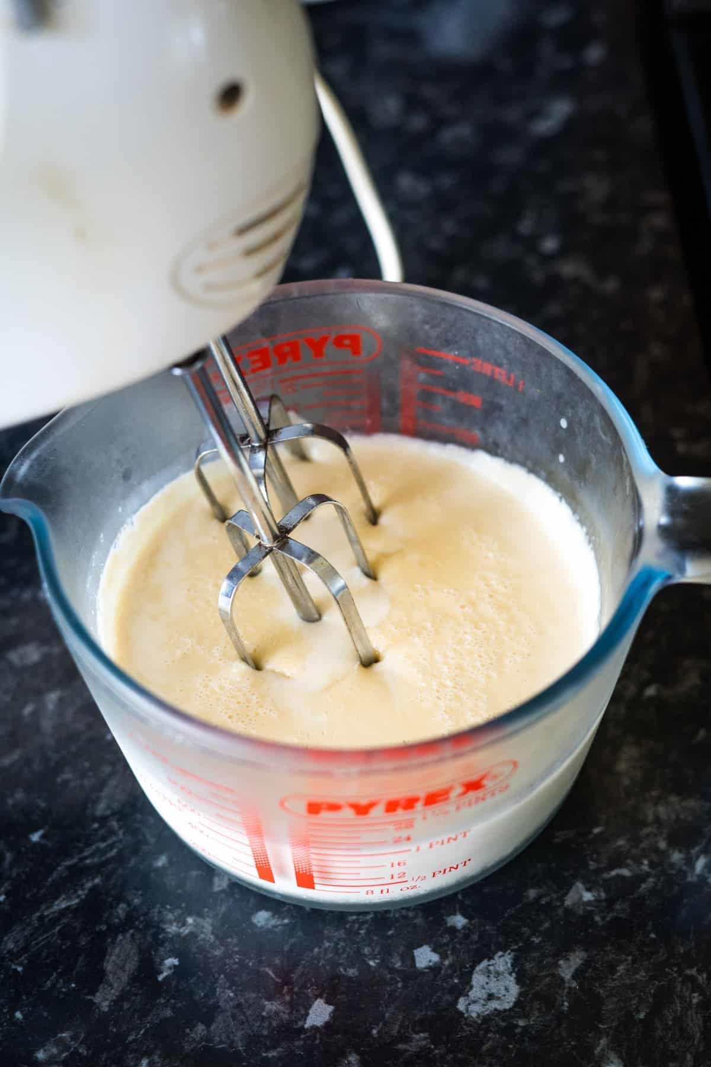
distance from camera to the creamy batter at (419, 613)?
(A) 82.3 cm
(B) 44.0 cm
(B)
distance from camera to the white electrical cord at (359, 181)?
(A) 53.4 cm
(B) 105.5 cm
(A)
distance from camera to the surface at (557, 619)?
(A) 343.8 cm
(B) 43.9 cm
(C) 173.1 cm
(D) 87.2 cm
(B)
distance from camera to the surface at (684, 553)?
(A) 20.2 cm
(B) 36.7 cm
(B)
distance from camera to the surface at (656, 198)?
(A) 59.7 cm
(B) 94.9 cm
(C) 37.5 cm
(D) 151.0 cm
(A)
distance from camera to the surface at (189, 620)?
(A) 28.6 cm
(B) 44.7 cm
(B)
